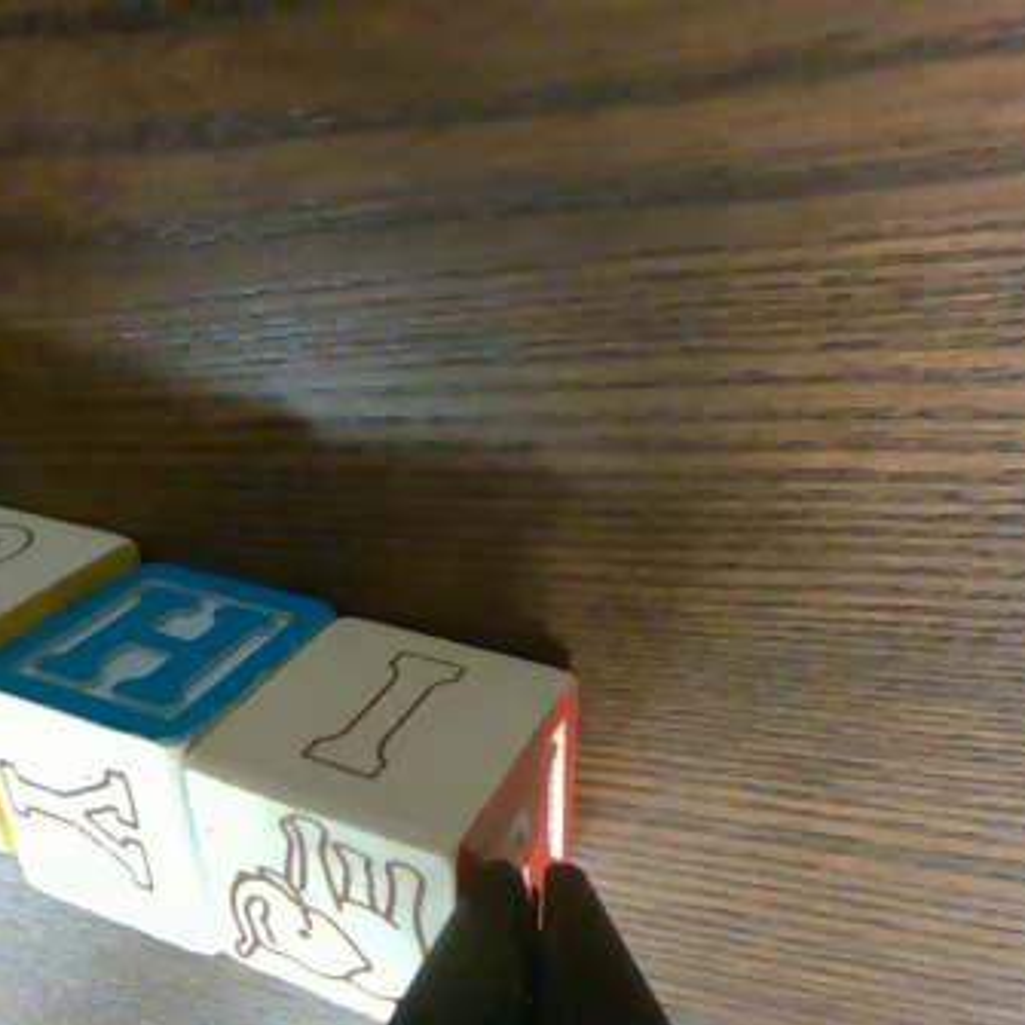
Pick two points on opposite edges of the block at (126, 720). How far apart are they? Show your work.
Real size ~ 4.1 cm
Edges: (65, 899), (179, 566)
Size in pixels = sqrt((179 - 65)**2 + (899 - 566)**2) = 352 px
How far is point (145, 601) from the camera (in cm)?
12.2
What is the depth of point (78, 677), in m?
0.107
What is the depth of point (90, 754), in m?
0.102
